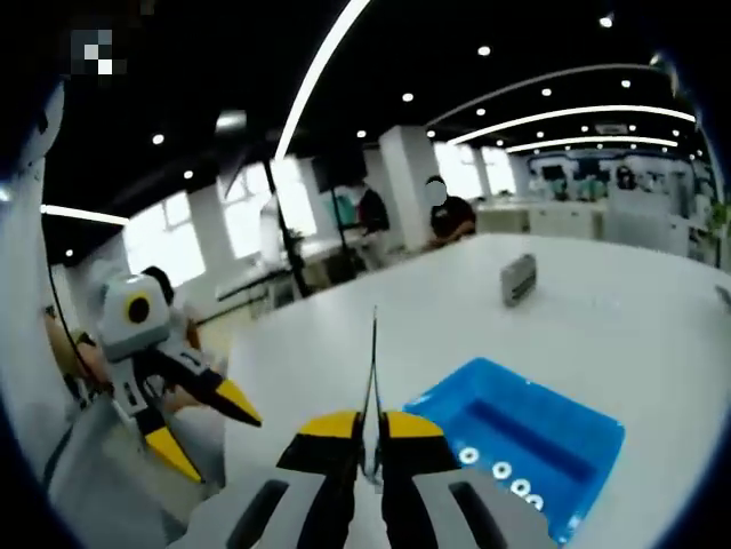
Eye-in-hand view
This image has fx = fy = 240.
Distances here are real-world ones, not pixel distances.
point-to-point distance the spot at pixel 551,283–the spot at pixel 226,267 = 4.23 m
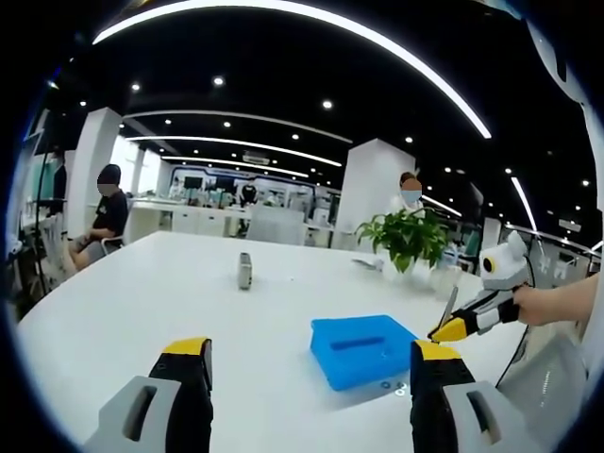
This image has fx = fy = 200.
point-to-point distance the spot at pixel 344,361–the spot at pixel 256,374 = 0.14 m
